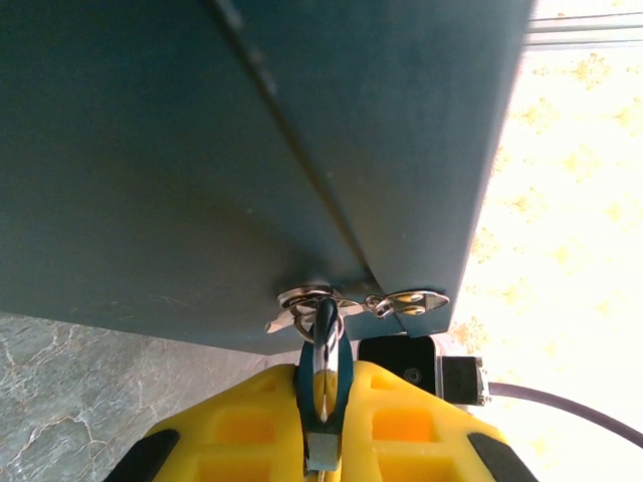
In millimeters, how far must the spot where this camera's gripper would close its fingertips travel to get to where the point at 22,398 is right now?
89

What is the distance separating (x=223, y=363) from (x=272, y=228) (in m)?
0.177

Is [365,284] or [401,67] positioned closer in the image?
[401,67]

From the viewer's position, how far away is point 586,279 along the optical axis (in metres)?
0.576

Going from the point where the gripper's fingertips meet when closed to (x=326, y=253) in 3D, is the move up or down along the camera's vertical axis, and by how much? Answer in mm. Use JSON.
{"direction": "up", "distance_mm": 33}

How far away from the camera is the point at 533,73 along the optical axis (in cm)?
62.2

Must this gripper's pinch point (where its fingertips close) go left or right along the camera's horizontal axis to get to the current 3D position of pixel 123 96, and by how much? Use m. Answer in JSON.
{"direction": "left", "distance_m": 0.020}

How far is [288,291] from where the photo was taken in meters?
0.083

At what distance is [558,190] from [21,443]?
2.226 feet

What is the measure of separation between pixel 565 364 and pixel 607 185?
271 millimetres

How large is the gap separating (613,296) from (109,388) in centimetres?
65.8

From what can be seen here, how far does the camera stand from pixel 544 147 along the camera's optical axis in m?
0.610

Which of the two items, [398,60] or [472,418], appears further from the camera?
[472,418]

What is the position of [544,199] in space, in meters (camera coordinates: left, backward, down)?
(-0.350, -0.604, -0.066)

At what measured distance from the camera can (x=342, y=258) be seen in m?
0.070

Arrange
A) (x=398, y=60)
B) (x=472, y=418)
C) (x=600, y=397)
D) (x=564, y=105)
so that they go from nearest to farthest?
(x=398, y=60), (x=472, y=418), (x=600, y=397), (x=564, y=105)

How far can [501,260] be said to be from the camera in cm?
61.4

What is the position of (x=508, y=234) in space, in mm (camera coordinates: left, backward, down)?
(-301, -615, -12)

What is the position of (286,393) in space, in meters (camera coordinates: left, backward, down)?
(0.006, -0.078, 0.030)

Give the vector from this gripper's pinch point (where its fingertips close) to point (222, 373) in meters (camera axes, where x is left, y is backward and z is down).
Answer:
(0.053, -0.124, 0.038)

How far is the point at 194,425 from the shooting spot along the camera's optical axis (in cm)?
6.5

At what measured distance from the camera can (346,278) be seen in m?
0.078

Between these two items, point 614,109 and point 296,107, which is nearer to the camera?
point 296,107

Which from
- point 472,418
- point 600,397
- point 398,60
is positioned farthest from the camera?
point 600,397

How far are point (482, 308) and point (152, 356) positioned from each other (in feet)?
1.842

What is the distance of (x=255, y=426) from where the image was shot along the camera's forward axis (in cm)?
7.0
